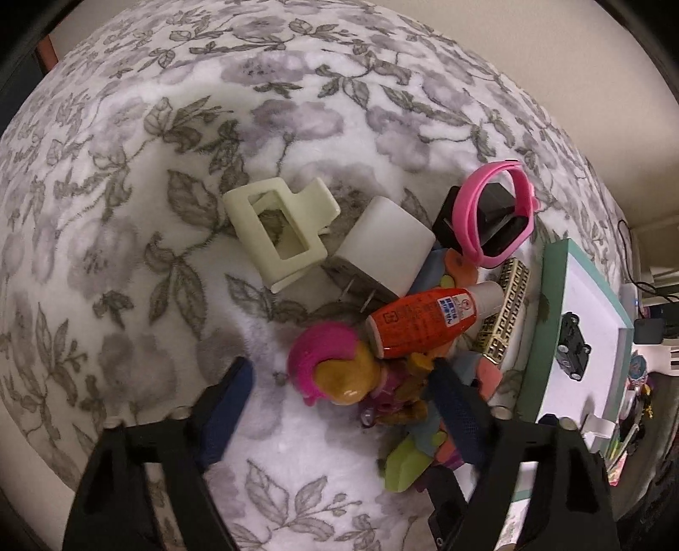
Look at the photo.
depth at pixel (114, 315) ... 116 mm
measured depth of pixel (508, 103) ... 216 mm
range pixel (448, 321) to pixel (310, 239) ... 76 mm
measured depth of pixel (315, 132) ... 156 mm
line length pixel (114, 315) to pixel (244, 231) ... 104 mm
